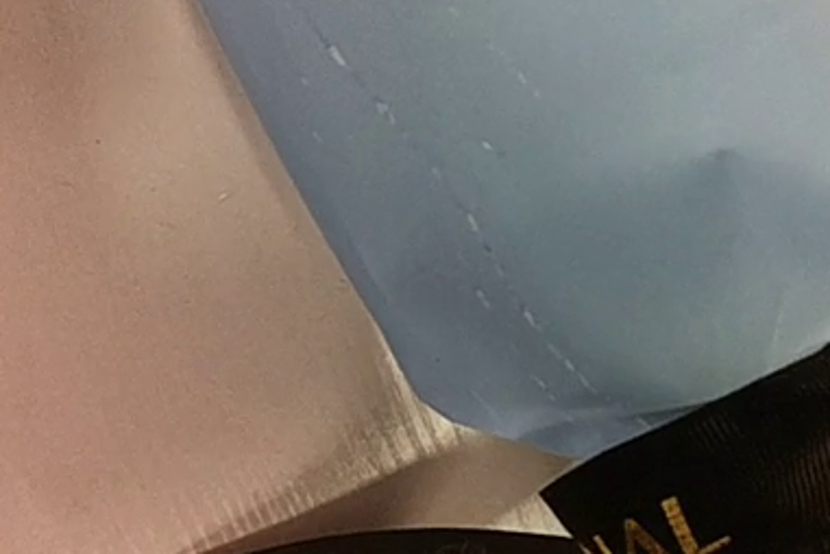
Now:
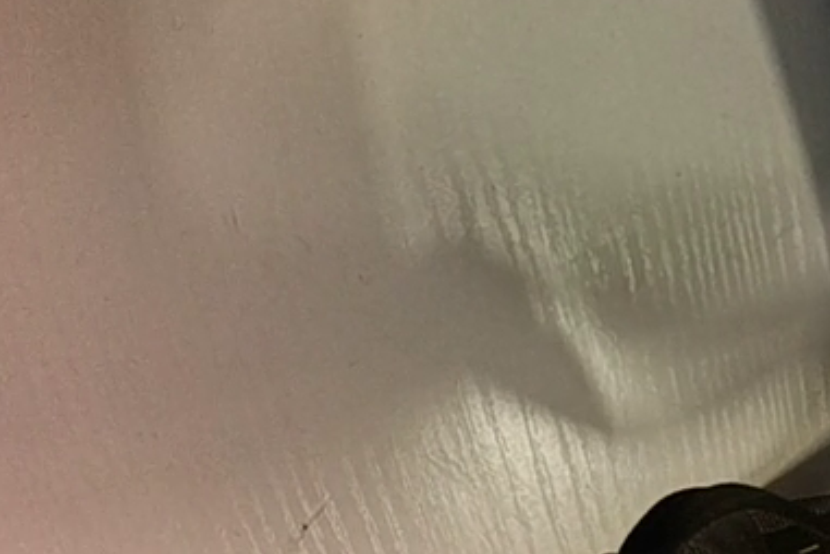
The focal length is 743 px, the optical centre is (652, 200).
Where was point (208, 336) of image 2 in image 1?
out of view
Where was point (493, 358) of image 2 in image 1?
out of view
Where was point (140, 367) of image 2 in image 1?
out of view
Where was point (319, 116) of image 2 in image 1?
out of view
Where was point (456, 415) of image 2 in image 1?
out of view
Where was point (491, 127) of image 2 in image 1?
out of view
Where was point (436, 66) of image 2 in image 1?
out of view
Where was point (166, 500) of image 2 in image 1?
out of view
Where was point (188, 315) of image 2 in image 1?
out of view
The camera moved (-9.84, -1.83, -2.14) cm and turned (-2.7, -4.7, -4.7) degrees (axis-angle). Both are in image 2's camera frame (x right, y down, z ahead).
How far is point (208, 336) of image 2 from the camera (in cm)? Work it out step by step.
Same point in image 1: out of view, so can't triangulate
Depth by eye ≈ 10.7 cm
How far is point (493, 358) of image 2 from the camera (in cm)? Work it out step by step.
Same point in image 1: out of view, so can't triangulate
Depth by eye ≈ 12.9 cm
